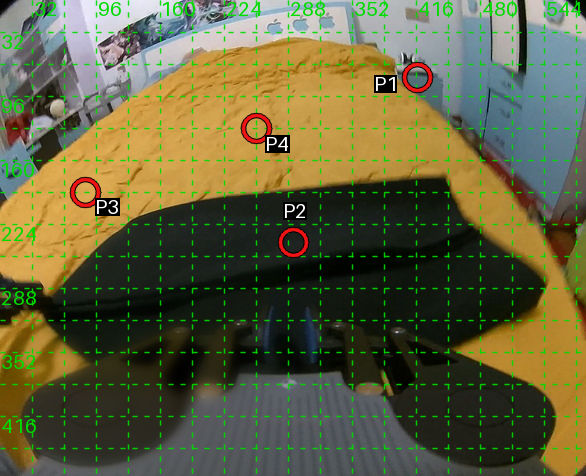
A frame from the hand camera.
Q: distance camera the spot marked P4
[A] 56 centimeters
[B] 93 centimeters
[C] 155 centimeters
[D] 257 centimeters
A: [A]
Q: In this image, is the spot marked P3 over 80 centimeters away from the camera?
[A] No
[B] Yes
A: [A]
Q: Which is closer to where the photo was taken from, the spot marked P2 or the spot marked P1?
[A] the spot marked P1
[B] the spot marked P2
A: [B]
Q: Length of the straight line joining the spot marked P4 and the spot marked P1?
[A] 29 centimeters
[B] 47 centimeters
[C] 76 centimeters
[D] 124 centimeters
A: [D]
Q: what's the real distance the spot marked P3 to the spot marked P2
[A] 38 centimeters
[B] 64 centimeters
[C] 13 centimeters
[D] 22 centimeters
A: [B]
